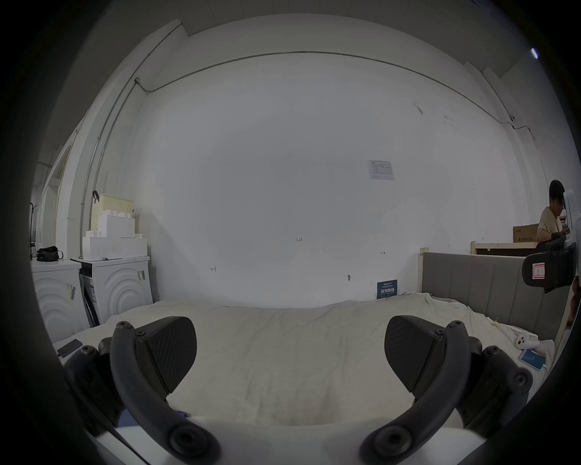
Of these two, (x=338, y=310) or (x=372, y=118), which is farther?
(x=372, y=118)

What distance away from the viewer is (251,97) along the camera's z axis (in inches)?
49.18

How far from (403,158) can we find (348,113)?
617mm

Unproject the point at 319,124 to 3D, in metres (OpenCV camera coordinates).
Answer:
(0.228, -0.887, 1.206)

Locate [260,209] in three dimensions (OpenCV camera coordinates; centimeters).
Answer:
(-21.2, -16.7, 118.6)

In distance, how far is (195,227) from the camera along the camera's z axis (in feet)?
3.93

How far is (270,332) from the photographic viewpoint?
28.72 inches

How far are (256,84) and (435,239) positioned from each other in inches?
86.84

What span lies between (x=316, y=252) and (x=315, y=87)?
1.51m

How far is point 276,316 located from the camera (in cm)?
93.0

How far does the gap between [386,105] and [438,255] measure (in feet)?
4.73

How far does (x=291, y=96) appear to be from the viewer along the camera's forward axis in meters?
1.23

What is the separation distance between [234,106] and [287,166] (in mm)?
850

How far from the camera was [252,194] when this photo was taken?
1.20m

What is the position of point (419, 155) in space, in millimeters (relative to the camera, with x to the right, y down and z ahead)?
(1164, -706, 1163)

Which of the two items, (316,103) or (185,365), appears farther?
(316,103)

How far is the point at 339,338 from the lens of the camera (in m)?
0.64

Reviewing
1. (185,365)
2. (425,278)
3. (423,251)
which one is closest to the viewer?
(185,365)

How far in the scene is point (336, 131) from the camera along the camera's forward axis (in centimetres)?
119.8

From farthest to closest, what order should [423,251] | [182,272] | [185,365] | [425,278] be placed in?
[182,272] > [423,251] > [425,278] > [185,365]

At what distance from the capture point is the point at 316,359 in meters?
0.51

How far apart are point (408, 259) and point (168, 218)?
1.98 meters
